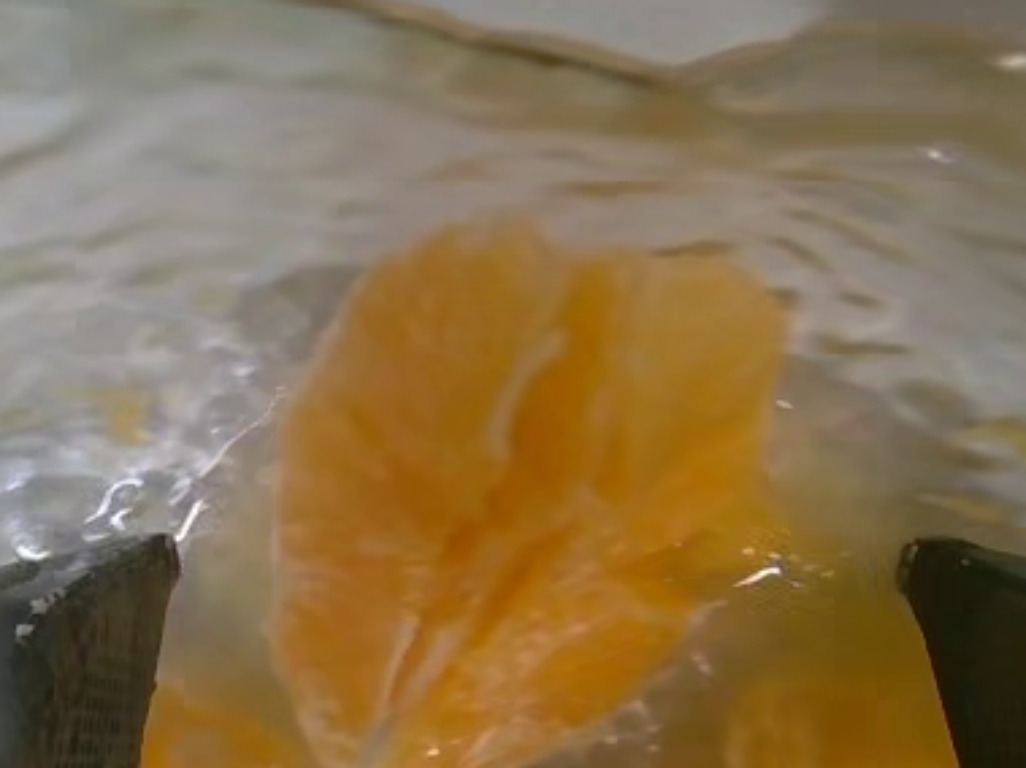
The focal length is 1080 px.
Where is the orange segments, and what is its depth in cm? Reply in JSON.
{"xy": [513, 515], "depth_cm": 8.6}
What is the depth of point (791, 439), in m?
0.10
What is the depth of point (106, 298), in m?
0.10
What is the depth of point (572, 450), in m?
0.08
